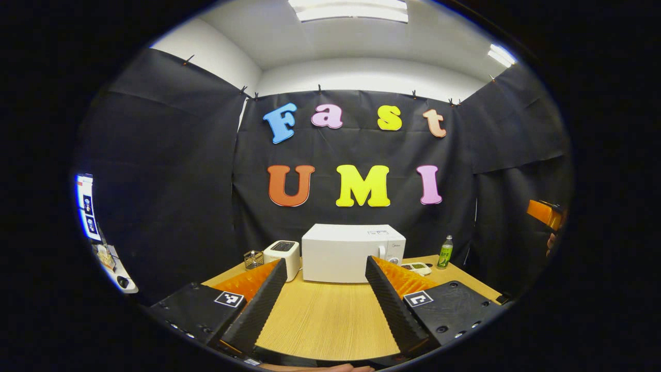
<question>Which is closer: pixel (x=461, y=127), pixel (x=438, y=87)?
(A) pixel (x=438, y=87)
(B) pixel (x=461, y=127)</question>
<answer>B</answer>
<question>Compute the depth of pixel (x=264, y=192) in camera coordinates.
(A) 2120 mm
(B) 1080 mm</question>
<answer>B</answer>
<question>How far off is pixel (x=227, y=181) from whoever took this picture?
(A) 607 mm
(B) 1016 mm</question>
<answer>B</answer>
